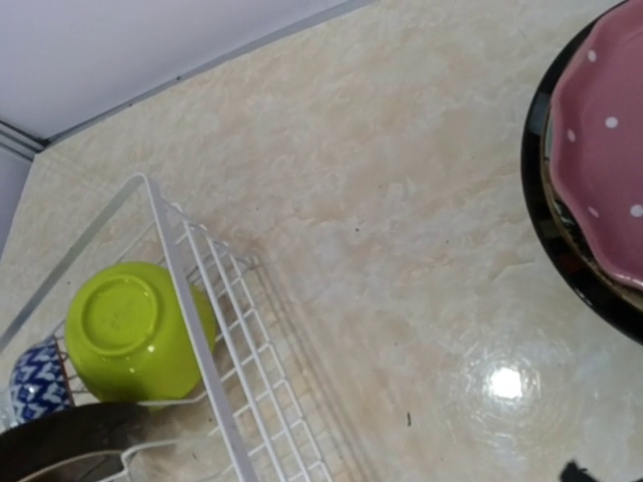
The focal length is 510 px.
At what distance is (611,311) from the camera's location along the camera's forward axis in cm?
21.1

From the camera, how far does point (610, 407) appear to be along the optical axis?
0.231m

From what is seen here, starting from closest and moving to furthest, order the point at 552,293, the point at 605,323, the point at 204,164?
the point at 605,323 < the point at 552,293 < the point at 204,164

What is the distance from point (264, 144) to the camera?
0.459m

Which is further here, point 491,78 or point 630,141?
point 491,78

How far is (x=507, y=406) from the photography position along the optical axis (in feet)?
0.859

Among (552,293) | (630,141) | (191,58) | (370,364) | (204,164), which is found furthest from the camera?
(191,58)

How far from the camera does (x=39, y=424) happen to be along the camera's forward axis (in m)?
0.250

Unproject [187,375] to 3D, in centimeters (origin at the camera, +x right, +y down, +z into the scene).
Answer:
(-8.8, 9.2, 34.0)

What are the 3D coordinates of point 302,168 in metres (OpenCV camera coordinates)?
(-0.011, -0.060, 0.418)

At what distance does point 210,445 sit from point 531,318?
25.1 cm

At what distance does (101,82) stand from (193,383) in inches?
20.02

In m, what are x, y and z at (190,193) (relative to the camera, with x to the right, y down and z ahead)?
(-0.125, -0.048, 0.499)

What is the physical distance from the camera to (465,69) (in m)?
0.358

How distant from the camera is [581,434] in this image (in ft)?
0.770

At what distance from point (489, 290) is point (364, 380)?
3.80 inches

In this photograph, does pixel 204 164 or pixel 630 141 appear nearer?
pixel 630 141

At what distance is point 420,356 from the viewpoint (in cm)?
30.2

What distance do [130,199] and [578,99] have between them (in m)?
0.477

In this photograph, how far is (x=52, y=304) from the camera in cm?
59.5

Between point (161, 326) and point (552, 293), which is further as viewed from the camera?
point (161, 326)

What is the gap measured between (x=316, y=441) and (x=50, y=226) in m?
0.540

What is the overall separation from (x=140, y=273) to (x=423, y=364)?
0.199m
